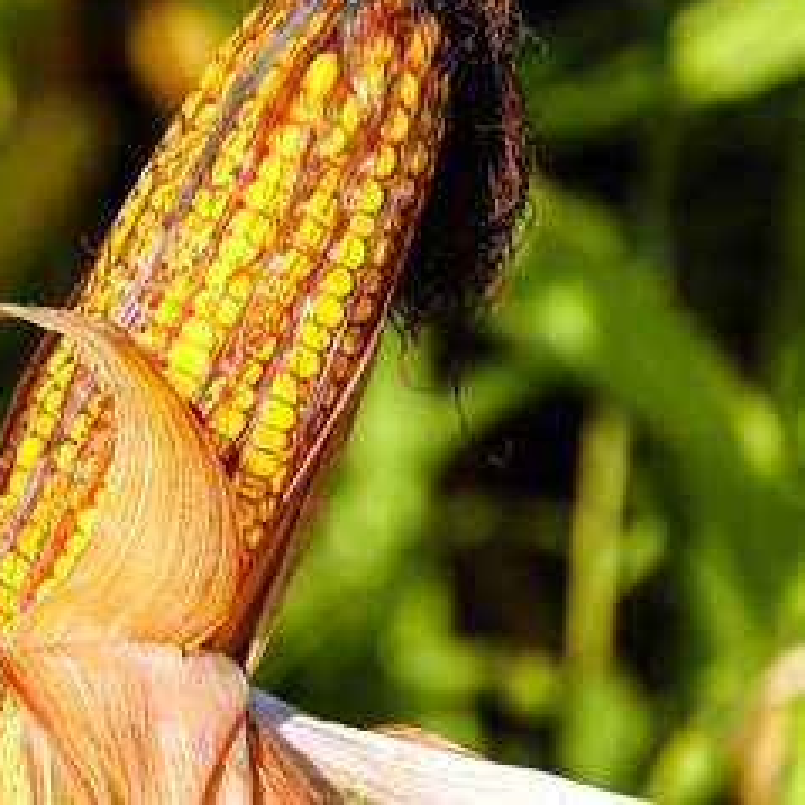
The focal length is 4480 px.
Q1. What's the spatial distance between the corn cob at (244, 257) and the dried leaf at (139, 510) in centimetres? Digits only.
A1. 5.6

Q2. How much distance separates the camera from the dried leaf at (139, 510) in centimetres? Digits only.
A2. 89.3

